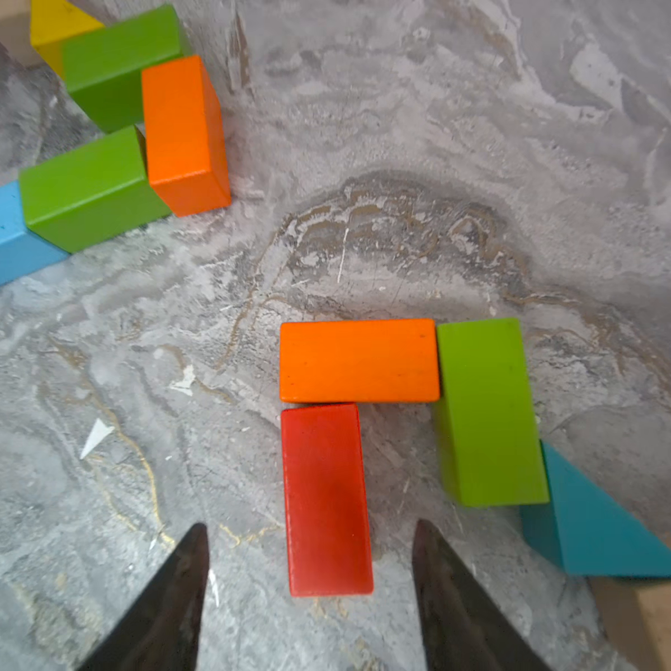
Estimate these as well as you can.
Query: Tell me how much farther the gripper must advance to line up with the green brick at (482,411). Use a full sentence.
Result: The approach depth from the fingertips to the green brick at (482,411) is about 1.8 in.
Query: Is the gripper pointing at the red block at (330,555) tightly enough, meaning within 2 in?
Result: Yep.
Query: pointing at the green brick at (482,411): required horizontal and vertical move
Use a full sentence.
Result: To line the gripper up with the green brick at (482,411), it should move 2.3 in to the right and 0.2 in up.
Query: How much distance separates the camera from the red block at (330,555)? Use a full sentence.
Result: Measured from the camera, the red block at (330,555) is 5.2 in away.
